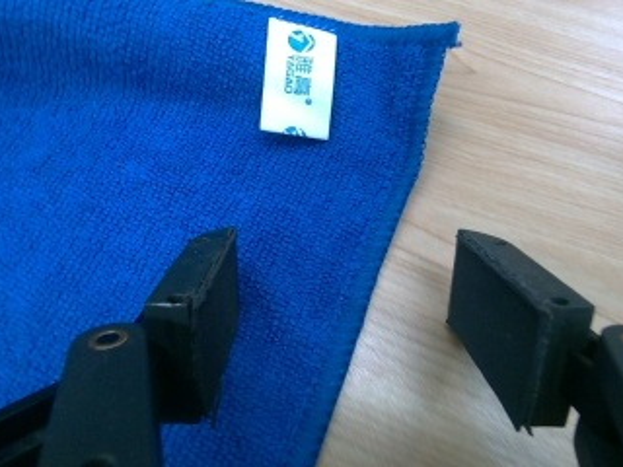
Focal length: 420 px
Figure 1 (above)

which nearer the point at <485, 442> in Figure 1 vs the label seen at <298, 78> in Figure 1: point at <485, 442> in Figure 1
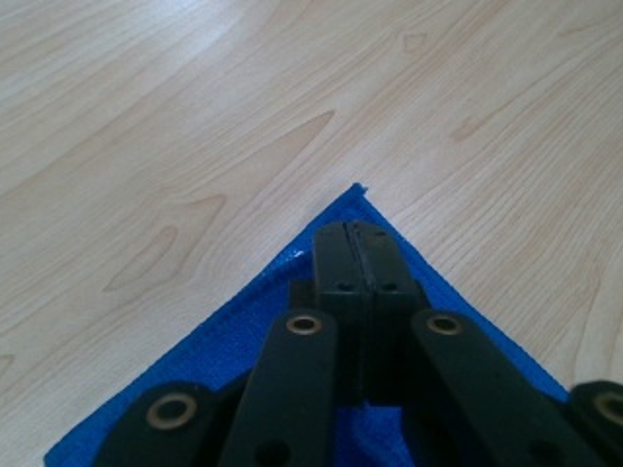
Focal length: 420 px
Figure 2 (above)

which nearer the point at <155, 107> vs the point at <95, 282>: point at <95, 282>
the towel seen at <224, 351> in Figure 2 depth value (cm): 15.4
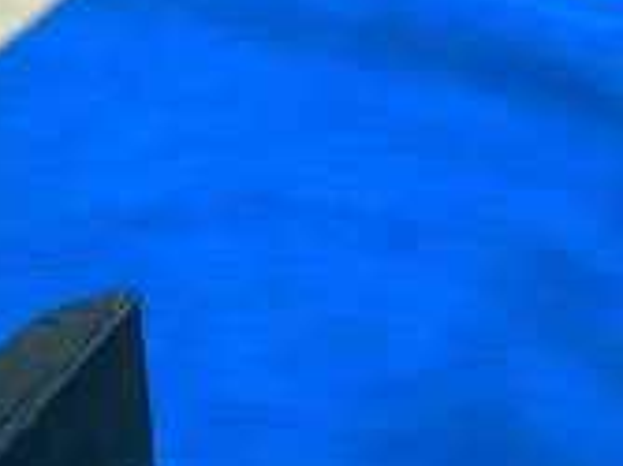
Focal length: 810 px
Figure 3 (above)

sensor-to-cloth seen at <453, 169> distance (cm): 17.8
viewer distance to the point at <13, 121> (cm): 20.7
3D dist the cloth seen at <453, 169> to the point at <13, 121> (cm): 10.7
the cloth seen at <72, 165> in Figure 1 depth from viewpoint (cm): 11.9
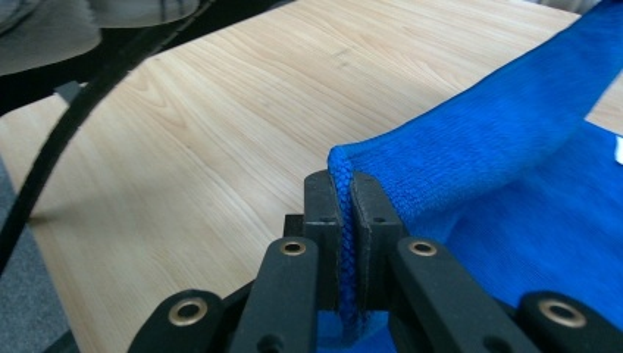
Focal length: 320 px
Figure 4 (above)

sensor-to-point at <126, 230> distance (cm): 21.1
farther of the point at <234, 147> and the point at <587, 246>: point at <234, 147>
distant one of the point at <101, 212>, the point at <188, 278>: point at <101, 212>
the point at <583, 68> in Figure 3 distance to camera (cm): 18.7
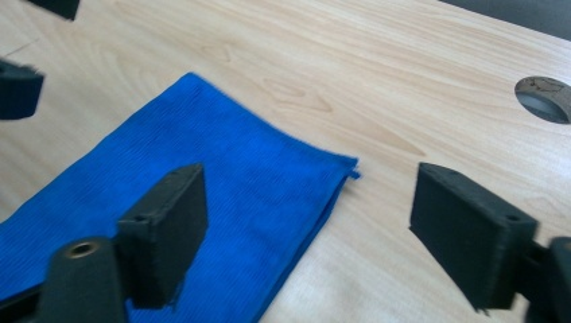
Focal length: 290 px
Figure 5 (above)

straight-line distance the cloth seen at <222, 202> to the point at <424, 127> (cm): 15.0
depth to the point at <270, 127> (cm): 20.5
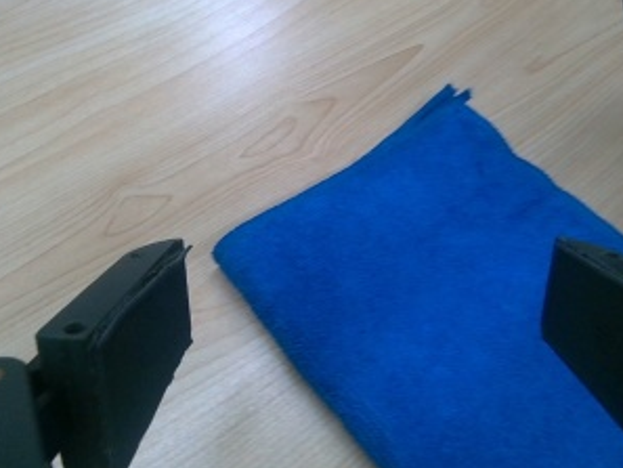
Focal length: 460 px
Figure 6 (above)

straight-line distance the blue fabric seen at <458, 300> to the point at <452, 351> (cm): 2.1
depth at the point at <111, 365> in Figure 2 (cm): 15.2
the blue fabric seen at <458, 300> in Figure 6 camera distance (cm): 18.3
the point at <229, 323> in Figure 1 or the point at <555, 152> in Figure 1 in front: point at <229, 323> in Figure 1
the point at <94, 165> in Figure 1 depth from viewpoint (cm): 12.1
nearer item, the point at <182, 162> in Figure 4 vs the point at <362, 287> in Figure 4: point at <362, 287> in Figure 4
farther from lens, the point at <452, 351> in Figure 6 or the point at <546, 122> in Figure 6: point at <546, 122> in Figure 6
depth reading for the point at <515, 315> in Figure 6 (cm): 18.2
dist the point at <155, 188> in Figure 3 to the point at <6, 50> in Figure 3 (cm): 6.6
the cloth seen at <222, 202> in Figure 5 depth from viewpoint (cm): 17.8
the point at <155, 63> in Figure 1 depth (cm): 12.5
